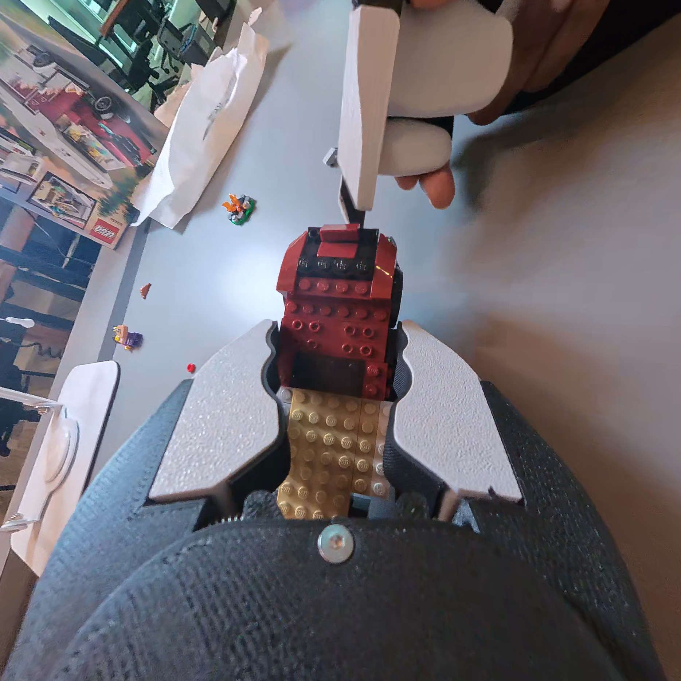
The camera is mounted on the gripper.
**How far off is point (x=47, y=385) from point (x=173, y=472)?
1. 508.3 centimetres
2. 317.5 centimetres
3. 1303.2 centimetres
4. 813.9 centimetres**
2

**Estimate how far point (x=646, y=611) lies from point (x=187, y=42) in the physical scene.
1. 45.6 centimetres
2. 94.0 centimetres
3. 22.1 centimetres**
2

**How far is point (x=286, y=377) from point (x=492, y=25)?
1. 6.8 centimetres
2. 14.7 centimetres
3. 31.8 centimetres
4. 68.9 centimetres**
2

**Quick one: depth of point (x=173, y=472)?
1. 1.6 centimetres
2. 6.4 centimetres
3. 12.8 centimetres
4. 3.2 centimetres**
2

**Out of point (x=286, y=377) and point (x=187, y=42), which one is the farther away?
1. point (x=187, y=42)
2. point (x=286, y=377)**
1

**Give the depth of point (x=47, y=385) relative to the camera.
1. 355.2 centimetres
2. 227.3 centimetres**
2

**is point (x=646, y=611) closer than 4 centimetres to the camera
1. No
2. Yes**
1

